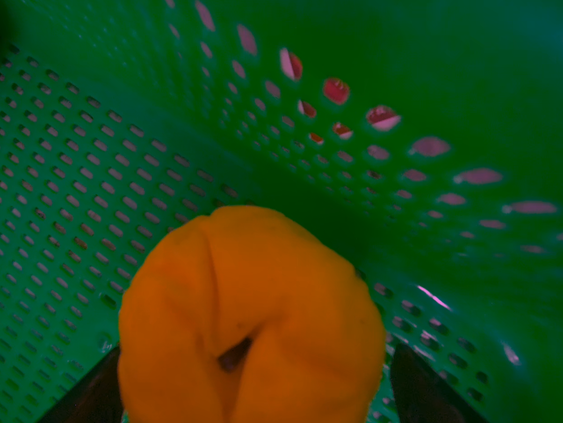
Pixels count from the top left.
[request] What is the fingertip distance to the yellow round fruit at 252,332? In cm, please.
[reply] 2.4 cm
